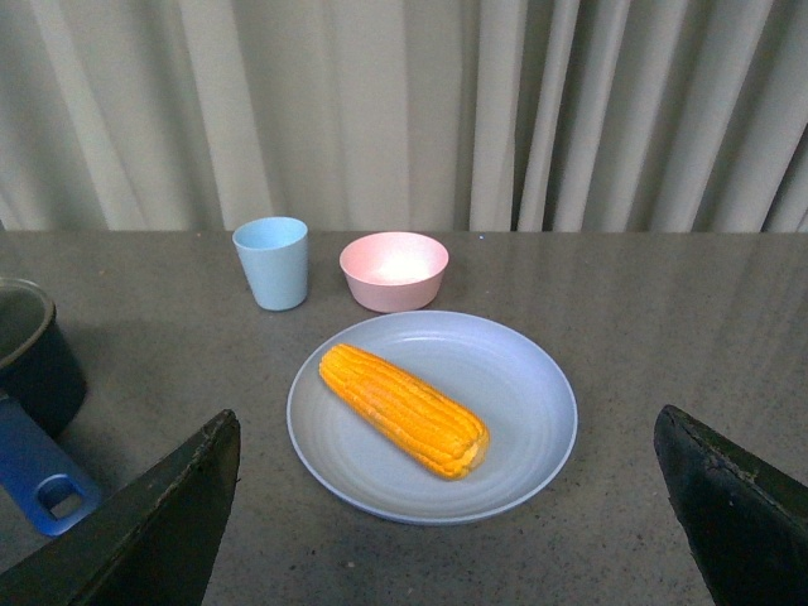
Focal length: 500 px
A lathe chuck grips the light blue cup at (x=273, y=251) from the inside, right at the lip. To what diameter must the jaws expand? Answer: 73 mm.
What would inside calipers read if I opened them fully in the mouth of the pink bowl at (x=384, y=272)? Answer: 110 mm.
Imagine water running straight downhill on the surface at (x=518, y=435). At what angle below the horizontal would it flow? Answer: 5°.
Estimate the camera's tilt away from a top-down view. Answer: 58°.
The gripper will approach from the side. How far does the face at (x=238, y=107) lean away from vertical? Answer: 3°.
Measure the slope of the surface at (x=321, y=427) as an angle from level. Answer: 26°.
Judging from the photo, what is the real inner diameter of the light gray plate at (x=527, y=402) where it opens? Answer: 219 mm.
